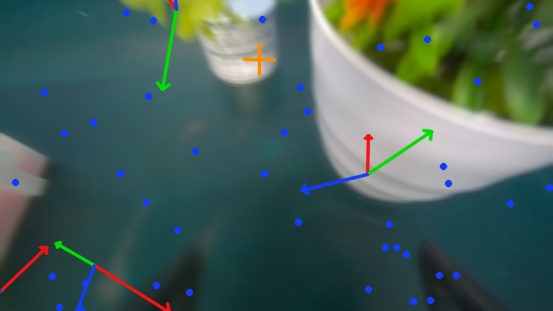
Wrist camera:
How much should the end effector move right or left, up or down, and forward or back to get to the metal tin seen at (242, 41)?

Left: 4.9 centimetres; up: 6.7 centimetres; forward: 13.5 centimetres.

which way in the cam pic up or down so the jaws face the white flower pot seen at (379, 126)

Up.

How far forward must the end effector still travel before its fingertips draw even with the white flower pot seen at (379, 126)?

About 0.9 centimetres.

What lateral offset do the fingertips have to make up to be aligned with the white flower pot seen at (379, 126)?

Right: 2.8 centimetres.

